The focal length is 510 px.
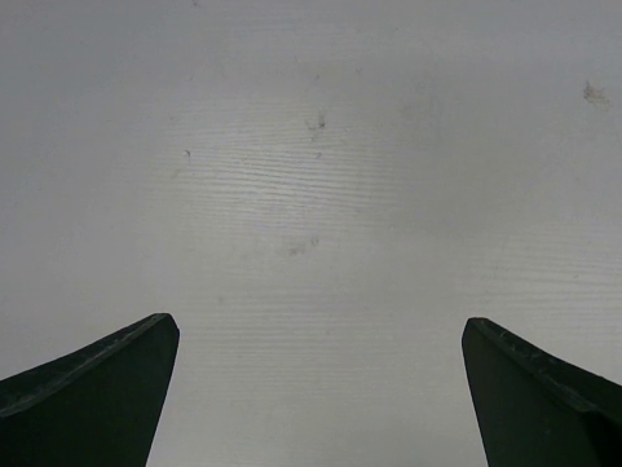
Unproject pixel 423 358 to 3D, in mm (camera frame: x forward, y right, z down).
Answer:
(333, 76, 85)

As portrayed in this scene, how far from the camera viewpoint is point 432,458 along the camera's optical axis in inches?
12.75

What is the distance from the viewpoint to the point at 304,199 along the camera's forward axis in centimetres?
35.4

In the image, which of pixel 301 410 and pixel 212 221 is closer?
pixel 301 410

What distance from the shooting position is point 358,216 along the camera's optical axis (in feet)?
1.146

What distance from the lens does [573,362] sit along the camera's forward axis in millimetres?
327

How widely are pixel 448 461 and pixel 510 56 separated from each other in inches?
11.18

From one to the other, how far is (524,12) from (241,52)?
20.4 cm

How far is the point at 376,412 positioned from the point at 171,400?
140 millimetres

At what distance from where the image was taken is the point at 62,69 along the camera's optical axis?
37.8 centimetres

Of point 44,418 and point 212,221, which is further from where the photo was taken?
point 212,221

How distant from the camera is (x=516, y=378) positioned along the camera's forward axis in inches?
4.05

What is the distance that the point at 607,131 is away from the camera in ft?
1.137

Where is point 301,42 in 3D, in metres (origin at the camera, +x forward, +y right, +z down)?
(0.369, -0.006, -0.135)

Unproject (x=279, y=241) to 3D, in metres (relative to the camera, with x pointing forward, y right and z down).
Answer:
(0.351, -0.021, 0.006)

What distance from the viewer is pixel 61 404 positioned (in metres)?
0.090

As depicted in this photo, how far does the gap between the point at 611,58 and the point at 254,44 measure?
0.831 feet

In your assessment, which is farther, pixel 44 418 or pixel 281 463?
pixel 281 463

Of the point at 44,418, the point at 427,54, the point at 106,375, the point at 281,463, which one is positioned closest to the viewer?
the point at 44,418

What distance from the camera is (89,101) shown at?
14.69 inches

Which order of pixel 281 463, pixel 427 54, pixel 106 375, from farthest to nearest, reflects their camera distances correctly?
pixel 427 54, pixel 281 463, pixel 106 375

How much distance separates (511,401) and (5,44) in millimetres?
420

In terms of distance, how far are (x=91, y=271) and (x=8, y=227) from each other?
68mm
